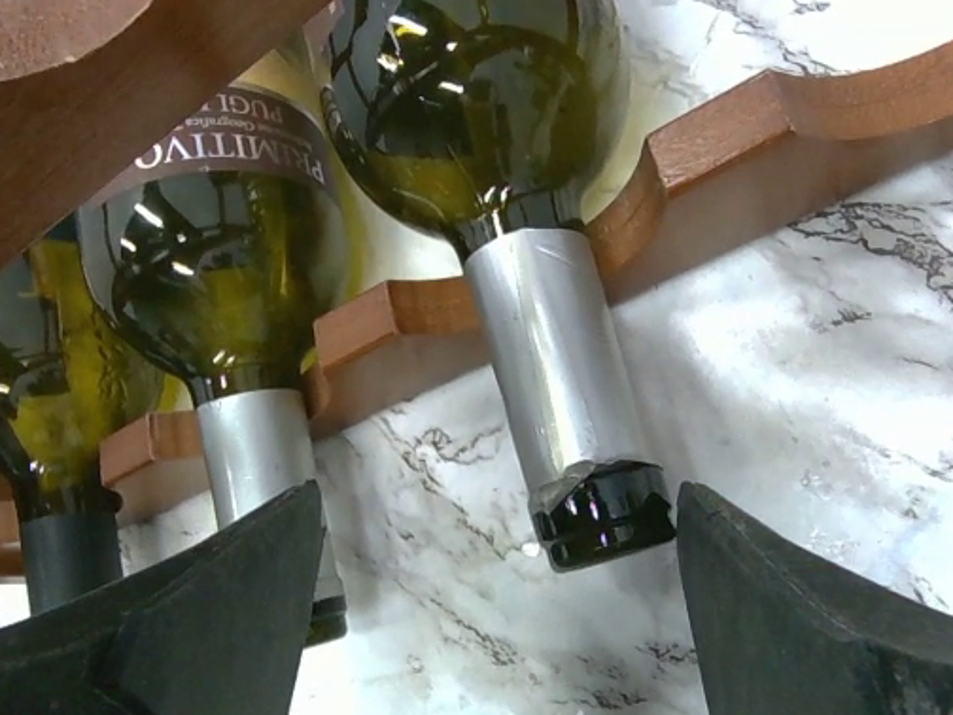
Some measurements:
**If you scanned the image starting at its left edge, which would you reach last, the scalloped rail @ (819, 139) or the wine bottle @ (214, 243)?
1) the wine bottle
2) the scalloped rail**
2

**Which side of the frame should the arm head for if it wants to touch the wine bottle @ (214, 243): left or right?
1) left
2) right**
1

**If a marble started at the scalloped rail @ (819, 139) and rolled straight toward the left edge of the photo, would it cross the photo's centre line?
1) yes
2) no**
1

